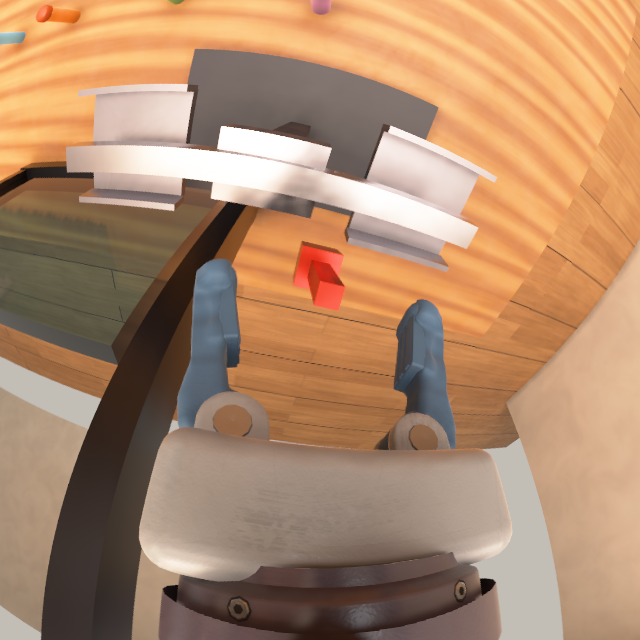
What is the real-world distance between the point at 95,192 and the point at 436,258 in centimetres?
23.7

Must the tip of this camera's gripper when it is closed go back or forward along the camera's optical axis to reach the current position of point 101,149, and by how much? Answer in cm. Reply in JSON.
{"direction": "back", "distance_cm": 3.1}

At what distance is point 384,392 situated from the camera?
6.884ft

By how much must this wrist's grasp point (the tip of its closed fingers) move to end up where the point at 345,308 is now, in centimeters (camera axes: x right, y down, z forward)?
(13.6, -5.3, 142.8)

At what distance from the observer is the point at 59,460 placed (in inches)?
96.19

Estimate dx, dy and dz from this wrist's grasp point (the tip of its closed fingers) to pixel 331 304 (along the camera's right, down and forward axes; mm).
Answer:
(6, -1, 57)

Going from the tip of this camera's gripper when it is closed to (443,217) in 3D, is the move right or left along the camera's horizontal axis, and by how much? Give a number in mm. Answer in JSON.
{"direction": "right", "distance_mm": 60}

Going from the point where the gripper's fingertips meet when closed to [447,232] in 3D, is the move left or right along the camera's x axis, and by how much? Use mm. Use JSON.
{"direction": "right", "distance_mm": 65}

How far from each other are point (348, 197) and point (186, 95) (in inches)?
4.39

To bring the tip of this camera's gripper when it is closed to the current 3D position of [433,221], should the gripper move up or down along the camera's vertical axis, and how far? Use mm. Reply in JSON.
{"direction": "up", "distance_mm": 40}

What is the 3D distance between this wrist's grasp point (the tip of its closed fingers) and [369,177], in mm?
87

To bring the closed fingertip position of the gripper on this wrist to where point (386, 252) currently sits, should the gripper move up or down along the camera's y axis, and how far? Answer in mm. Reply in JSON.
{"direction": "up", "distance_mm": 33}

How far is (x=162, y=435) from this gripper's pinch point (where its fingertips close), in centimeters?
11.0

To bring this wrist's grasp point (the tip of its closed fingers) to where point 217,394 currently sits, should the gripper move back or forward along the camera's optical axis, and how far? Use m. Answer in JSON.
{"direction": "back", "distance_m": 0.056}

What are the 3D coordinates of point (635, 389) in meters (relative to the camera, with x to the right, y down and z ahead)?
(2.129, 0.469, 1.051)

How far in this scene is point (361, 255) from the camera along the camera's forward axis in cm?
42.1

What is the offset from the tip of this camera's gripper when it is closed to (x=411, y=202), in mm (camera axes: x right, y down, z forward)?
(42, -46, 1)

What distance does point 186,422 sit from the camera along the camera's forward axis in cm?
6.1

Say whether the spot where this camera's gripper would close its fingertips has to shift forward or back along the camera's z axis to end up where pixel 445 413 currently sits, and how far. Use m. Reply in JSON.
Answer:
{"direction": "back", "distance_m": 0.042}
